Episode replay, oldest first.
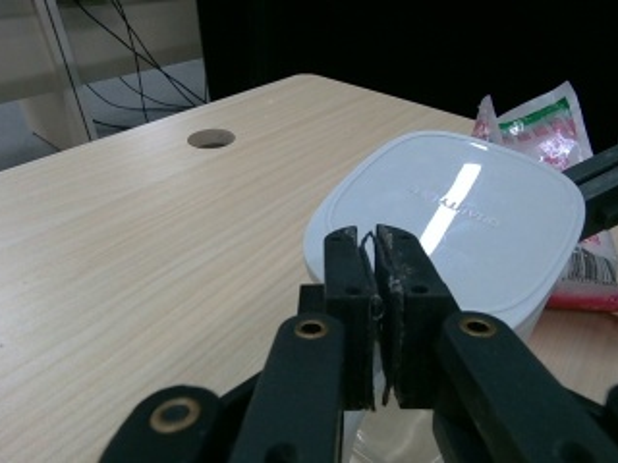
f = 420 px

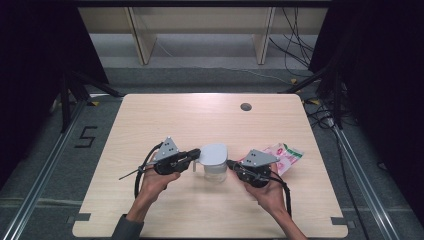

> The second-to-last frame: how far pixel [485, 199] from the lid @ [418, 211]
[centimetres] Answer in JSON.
{"answer_cm": 2.3}
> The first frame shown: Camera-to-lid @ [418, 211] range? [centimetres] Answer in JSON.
{"answer_cm": 14.2}
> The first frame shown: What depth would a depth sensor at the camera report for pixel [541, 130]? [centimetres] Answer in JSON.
{"answer_cm": 31.9}
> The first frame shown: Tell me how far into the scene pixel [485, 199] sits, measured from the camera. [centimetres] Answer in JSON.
{"answer_cm": 14.0}
